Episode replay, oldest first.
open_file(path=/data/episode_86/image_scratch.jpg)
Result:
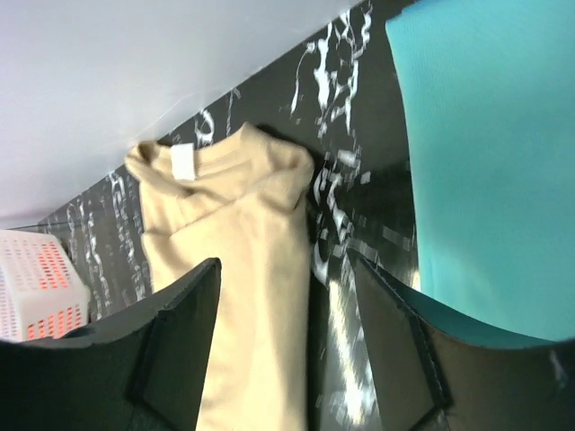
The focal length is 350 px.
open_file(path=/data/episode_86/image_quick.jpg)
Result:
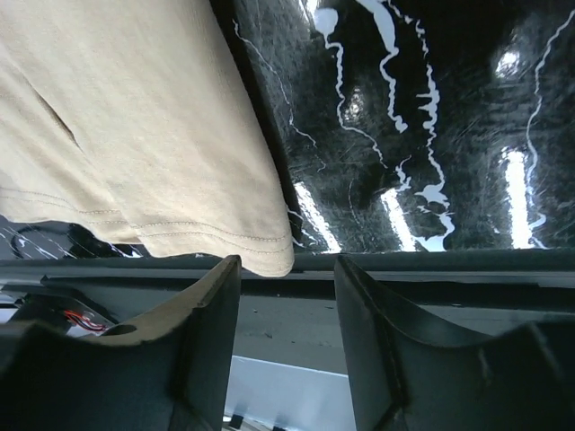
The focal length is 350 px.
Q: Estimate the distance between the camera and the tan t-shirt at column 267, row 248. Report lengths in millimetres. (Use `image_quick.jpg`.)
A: around 172 millimeters
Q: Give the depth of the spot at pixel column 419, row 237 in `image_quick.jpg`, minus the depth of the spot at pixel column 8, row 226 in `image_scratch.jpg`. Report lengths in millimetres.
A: -591 millimeters
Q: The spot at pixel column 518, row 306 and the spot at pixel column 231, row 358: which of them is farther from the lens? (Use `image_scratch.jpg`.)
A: the spot at pixel column 231, row 358
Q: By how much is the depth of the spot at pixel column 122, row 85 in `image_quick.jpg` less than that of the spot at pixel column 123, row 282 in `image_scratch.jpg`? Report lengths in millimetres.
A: 341 millimeters
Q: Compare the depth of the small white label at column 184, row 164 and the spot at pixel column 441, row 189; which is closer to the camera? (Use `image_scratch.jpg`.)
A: the spot at pixel column 441, row 189
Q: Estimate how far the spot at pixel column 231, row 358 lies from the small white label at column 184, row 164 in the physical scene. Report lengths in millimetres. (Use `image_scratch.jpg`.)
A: around 175 millimeters
